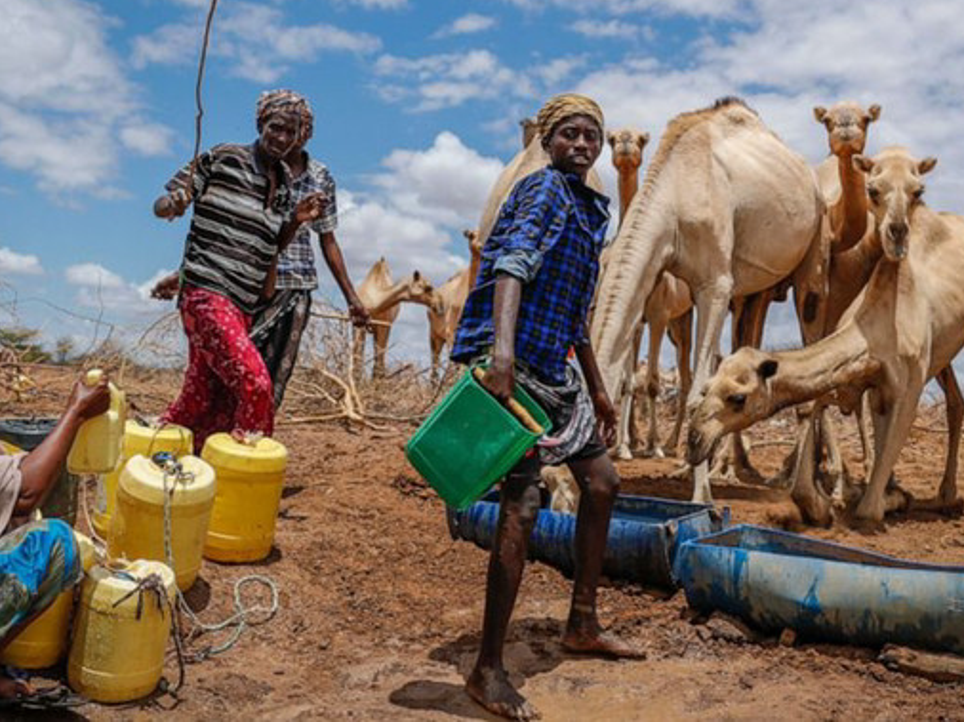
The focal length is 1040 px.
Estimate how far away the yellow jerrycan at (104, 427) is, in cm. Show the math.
Endpoints: (101, 369), (79, 476)
True span ≈ 39.7 cm
Span in the image = √((101 - 79)² + (476 - 369)²) = 109 px
Distance from the camera = focal length · true span / span in the image = 1040 · 39.7 / 109 = 378.8 cm
